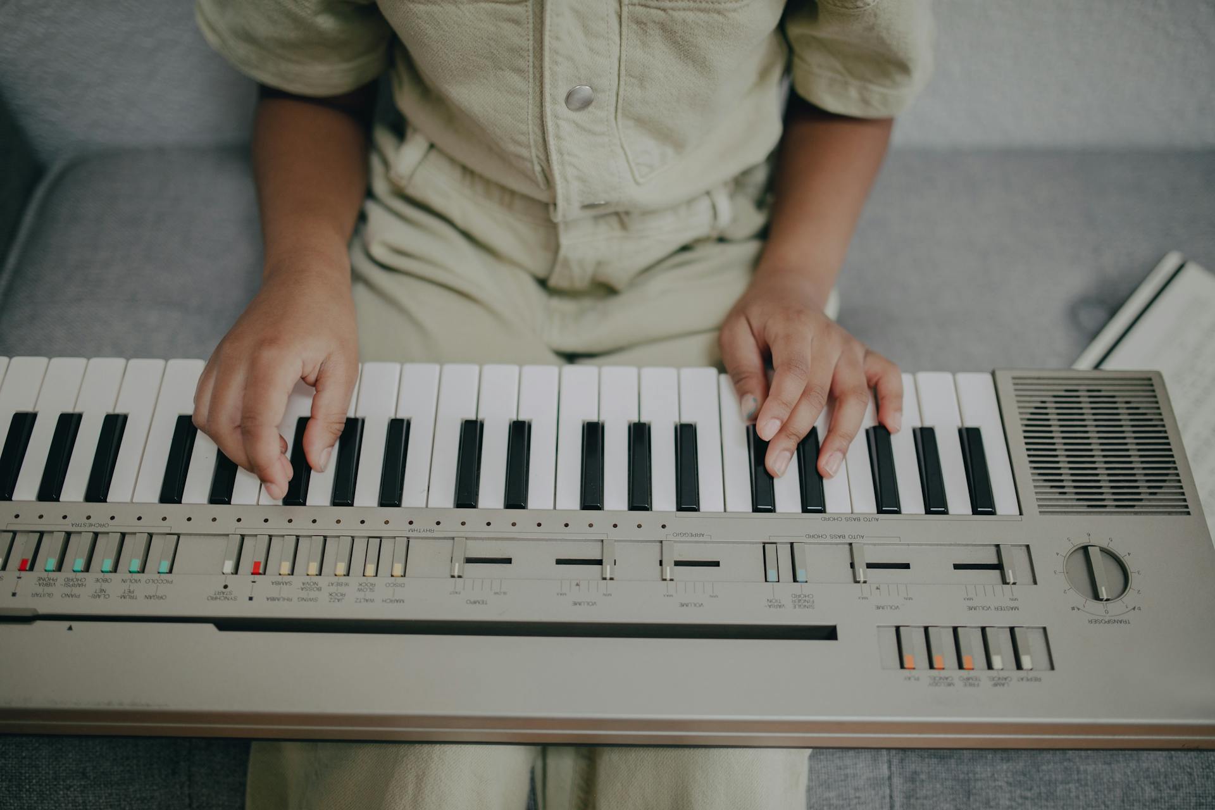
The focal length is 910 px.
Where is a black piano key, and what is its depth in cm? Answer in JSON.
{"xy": [977, 471], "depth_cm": 44.9}
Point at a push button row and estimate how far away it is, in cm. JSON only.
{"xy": [965, 648], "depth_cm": 40.9}
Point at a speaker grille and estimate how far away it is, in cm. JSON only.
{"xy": [1098, 446], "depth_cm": 45.7}
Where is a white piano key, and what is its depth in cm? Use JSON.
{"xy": [374, 426], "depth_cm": 45.6}
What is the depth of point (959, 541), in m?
0.43
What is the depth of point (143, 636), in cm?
40.7
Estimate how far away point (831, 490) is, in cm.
44.4
